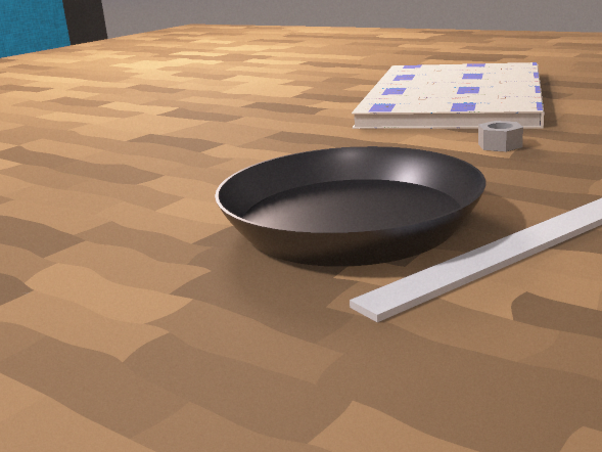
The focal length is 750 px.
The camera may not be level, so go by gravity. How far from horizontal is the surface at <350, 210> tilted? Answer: 0 degrees
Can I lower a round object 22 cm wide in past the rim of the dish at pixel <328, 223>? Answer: no
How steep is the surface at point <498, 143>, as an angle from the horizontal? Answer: 90 degrees
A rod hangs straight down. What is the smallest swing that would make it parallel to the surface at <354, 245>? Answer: 31 degrees
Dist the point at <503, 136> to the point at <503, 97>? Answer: 11 cm
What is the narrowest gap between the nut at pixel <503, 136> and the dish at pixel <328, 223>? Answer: 8 cm
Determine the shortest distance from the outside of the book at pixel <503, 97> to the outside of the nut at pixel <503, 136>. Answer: 3 cm
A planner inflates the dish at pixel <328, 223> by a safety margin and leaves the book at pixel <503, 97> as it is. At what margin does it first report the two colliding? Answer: 13 cm
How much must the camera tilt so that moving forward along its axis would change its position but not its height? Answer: 21 degrees
